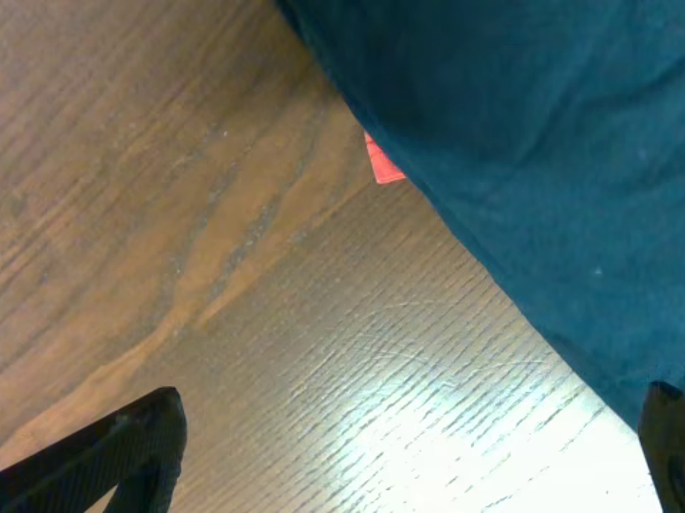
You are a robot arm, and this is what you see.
Input: Which way is the navy garment seen at x=641, y=173, left or right of the gripper jaws?
Output: right
Input: Vertical misalignment, gripper frame, to the navy garment seen at x=641, y=173: how much and which way, in millimetres? Digits only. Positive means down.
Output: -19
Input: Along the approach vector, what's the offset from the TCP to the navy garment seen at x=641, y=173, in millimetres? Digits only.
Output: 129
